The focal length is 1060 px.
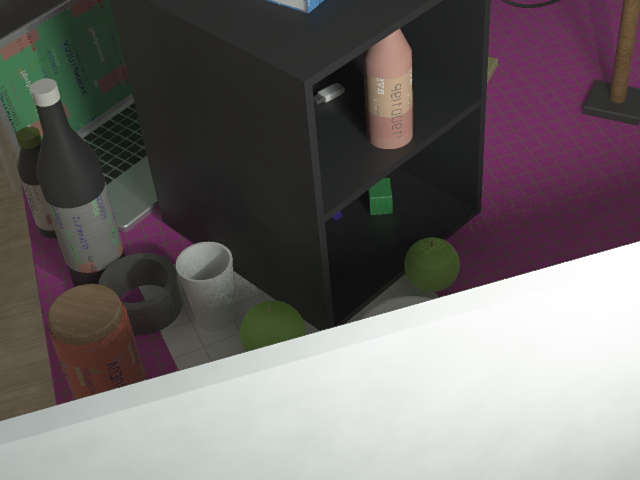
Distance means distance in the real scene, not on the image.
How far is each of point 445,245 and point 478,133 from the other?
150 mm

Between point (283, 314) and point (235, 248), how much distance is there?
0.15 metres

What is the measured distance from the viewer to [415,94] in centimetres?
130.7

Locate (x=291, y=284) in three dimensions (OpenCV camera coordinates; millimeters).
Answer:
(-34, 54, 1282)

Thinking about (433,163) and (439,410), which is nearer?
(439,410)

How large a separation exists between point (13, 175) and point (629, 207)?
5.560 ft

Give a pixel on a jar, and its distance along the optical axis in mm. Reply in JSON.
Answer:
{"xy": [94, 341], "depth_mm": 1127}

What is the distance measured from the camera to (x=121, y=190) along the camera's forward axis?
1.50m

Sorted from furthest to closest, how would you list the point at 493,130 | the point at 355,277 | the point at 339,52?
the point at 493,130 > the point at 355,277 > the point at 339,52

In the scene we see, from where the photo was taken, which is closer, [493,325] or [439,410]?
[493,325]

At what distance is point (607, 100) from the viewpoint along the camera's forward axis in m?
1.57

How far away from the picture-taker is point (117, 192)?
1498mm

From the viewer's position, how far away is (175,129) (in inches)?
50.37

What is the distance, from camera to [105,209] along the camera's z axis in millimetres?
1302

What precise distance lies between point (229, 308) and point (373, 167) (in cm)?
25.1

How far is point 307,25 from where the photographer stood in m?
1.10

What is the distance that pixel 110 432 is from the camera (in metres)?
0.72

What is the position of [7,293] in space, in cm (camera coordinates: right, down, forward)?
(-71.2, 12.2, 241.3)
